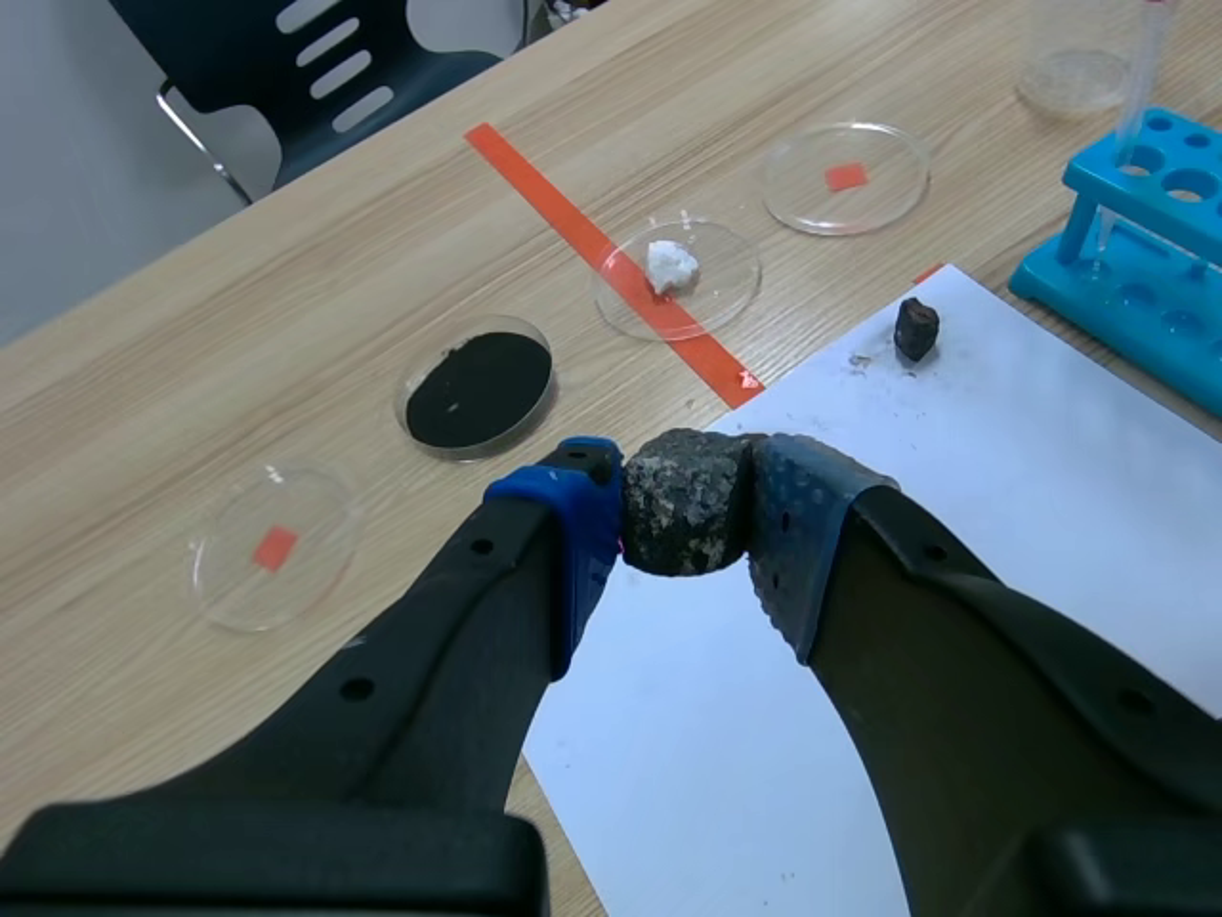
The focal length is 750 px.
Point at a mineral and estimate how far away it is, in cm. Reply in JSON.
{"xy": [678, 493], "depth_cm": 13.5}
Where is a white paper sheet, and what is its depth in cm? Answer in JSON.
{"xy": [993, 480], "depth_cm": 31.2}
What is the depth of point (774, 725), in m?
0.281
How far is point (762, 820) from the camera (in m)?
0.264
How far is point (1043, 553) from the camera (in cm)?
29.1
